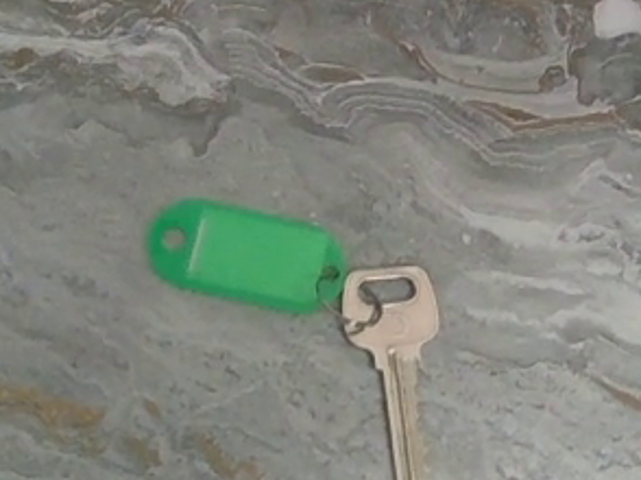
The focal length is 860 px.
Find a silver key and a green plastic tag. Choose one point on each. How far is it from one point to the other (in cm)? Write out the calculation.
Silver key: at (395, 356), depth ≈ 21.0 cm
Green plastic tag: at (245, 256), depth ≈ 21.0 cm
Gap in the image plane ≈ 4.4 cm
Depth gap = 21.0 - 21.0 = 0.0 cm
Distance = √(gap in the image plane² + depth gap²) = √(4.4² + 0.0²) = 4.4 cm
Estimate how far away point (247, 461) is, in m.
0.195
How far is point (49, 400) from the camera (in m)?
0.191
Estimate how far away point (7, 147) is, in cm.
21.0
